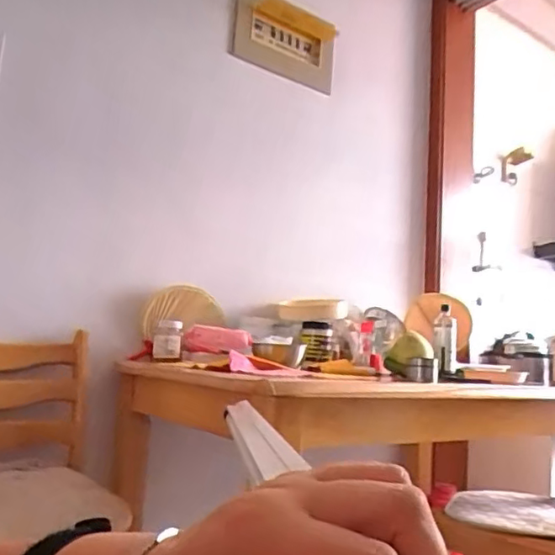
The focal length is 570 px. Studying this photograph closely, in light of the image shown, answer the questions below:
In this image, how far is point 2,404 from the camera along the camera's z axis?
1361mm

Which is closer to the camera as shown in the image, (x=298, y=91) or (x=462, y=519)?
(x=462, y=519)

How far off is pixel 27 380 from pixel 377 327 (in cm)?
110.6

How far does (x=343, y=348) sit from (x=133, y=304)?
0.722m

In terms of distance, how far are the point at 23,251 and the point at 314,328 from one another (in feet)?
3.203

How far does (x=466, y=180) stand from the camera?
2.475 metres

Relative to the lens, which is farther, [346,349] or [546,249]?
[546,249]

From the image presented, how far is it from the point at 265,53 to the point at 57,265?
1.055m

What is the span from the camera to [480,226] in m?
2.561

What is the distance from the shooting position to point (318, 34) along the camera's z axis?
2.013 meters

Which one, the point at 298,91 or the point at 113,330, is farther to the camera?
the point at 298,91

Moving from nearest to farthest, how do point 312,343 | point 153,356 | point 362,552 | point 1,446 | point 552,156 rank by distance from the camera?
point 362,552 → point 1,446 → point 153,356 → point 312,343 → point 552,156

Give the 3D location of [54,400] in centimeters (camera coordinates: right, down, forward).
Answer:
(-54.9, 30.3, 139.5)

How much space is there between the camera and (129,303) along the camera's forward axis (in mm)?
1716

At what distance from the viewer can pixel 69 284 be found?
1.799 metres

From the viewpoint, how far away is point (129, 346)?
1.634 meters

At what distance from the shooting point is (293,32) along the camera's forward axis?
2.031 metres

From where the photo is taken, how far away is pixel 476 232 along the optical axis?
2.575 metres

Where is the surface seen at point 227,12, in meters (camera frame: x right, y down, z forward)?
(-0.159, -0.845, 1.806)

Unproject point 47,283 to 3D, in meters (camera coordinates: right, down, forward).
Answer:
(-0.727, 0.020, 1.791)

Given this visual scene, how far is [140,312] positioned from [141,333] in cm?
7.0

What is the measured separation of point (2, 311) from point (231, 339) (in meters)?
0.692

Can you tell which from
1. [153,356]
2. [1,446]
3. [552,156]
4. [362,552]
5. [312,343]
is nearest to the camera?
[362,552]
